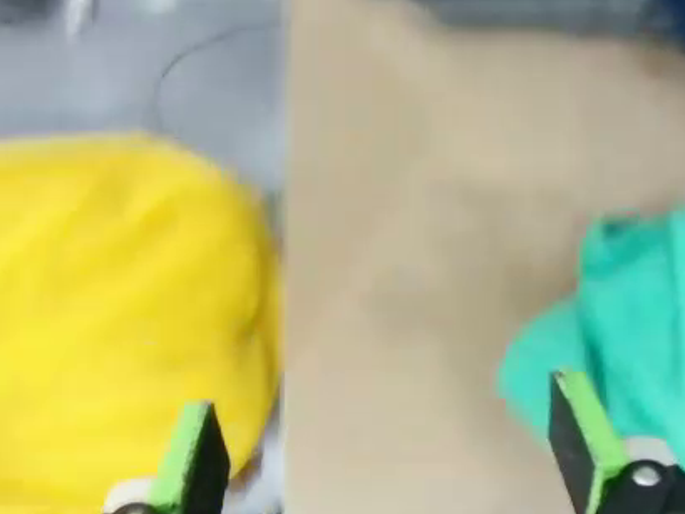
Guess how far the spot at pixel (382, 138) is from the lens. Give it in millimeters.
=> 484 mm
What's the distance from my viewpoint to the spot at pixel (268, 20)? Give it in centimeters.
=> 147.7 cm
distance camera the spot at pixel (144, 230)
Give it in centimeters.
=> 51.0 cm
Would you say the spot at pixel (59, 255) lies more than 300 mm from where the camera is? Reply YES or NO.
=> YES
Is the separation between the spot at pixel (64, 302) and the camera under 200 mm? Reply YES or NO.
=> NO
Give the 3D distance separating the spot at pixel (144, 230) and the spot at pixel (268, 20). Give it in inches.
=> 44.5 in
